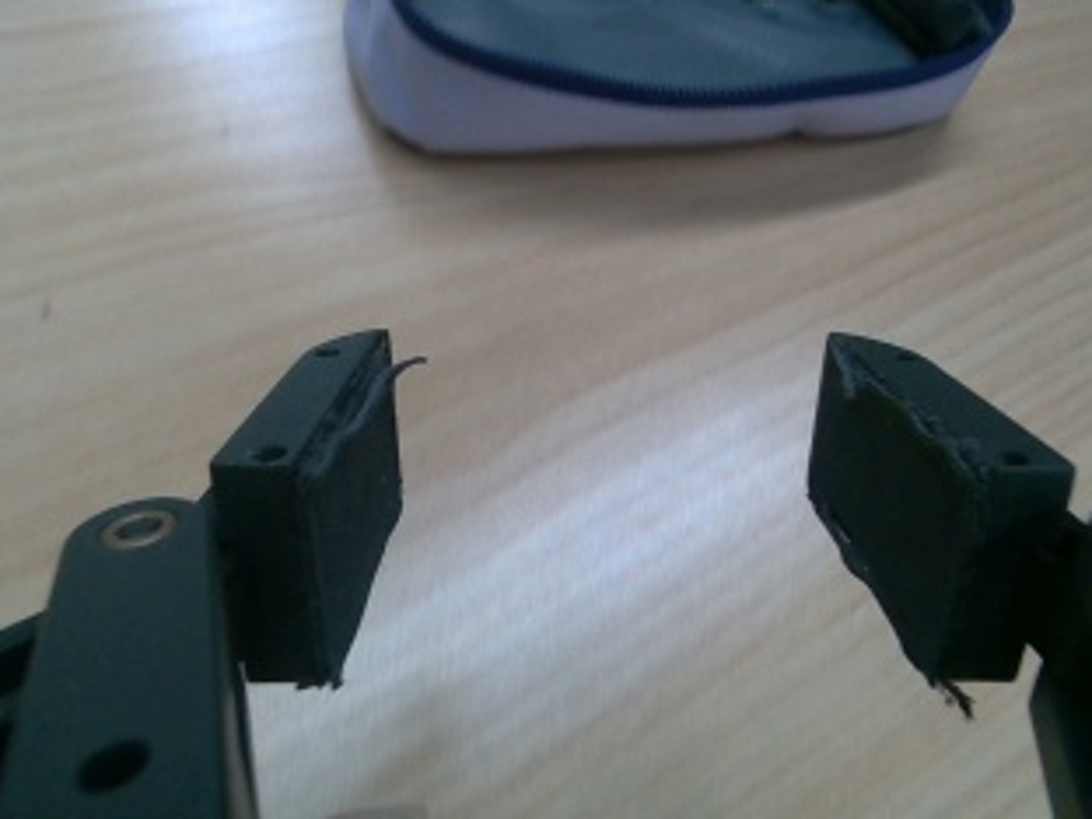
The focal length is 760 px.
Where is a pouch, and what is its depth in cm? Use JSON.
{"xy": [505, 64], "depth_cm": 19.6}
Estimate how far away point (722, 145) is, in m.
0.256
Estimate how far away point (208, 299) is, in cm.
19.2
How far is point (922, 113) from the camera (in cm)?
25.9
